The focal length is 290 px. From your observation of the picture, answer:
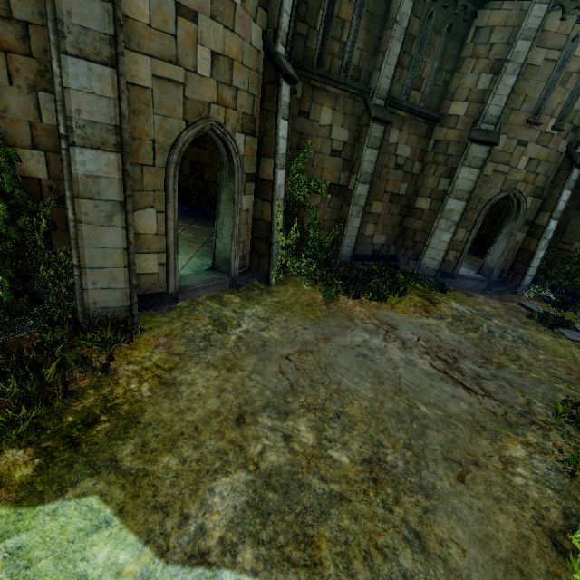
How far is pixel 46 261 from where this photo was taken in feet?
18.3

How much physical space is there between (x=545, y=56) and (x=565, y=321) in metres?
9.13

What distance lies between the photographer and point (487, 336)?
332 inches

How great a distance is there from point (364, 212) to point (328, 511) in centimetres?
957

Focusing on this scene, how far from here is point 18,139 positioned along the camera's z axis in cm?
475

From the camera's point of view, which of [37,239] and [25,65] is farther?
[37,239]

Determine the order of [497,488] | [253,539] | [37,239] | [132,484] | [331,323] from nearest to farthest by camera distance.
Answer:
[253,539], [132,484], [497,488], [37,239], [331,323]

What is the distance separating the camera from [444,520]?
142 inches

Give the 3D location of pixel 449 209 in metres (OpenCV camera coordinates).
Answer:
(6.23, -3.14, 11.35)

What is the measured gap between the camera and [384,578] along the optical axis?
289 centimetres

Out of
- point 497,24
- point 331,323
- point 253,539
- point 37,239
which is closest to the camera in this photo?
point 253,539

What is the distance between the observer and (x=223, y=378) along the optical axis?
508 centimetres

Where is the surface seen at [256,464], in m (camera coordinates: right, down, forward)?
(-0.44, 2.31, 3.85)

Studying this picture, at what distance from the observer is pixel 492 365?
707 centimetres

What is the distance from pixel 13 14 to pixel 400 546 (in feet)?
28.2

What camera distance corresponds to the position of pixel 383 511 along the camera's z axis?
11.6 ft

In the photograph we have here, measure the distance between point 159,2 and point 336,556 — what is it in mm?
8139

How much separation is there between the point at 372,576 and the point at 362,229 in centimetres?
1064

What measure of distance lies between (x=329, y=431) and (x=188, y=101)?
255 inches

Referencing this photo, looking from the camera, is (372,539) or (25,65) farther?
(25,65)

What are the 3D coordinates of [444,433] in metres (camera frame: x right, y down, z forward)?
(2.62, 2.43, 4.91)

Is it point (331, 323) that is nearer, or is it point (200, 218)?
point (331, 323)

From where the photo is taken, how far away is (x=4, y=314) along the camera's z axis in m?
5.08
